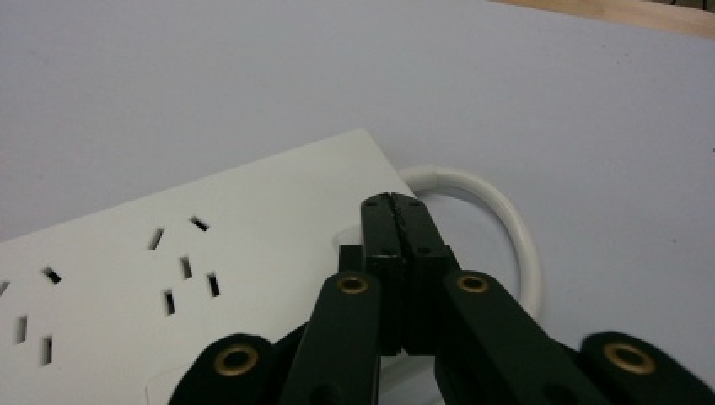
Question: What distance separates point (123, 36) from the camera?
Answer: 23.1 centimetres

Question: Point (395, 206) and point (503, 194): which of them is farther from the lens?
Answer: Point (503, 194)

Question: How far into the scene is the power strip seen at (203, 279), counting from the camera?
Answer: 10.7 centimetres

